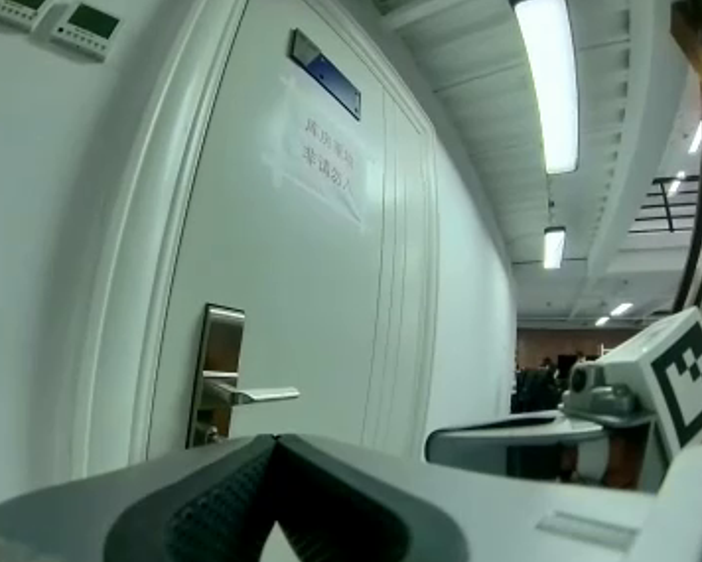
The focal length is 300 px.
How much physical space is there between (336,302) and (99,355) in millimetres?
482

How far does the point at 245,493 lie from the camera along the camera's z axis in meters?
0.08

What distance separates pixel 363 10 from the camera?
37.00 inches

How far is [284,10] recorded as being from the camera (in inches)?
22.58

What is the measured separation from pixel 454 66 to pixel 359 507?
1.77m

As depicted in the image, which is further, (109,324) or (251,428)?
(251,428)

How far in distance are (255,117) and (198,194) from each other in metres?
0.21

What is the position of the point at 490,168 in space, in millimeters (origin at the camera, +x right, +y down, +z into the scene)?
(1018, -781, 2093)

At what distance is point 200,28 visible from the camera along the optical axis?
0.36m

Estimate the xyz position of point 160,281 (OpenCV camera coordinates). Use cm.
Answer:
(-24.6, 0.0, 33.5)

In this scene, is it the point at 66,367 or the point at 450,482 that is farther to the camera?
the point at 66,367

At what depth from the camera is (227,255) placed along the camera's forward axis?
43.4 centimetres

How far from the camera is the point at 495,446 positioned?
169 millimetres

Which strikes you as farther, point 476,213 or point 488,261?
point 488,261

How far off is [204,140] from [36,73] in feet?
0.85

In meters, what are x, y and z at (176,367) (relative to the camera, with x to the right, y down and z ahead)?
(-0.236, 0.125, 0.355)

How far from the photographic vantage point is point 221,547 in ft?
0.21

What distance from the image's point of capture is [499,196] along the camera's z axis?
2410 millimetres

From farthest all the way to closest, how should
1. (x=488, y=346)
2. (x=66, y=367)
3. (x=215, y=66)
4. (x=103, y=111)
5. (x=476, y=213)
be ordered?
(x=488, y=346) > (x=476, y=213) > (x=215, y=66) > (x=103, y=111) > (x=66, y=367)

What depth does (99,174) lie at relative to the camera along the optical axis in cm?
26.4

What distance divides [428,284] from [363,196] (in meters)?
0.48

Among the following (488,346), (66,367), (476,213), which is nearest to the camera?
(66,367)

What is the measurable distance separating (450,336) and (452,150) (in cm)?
99.6
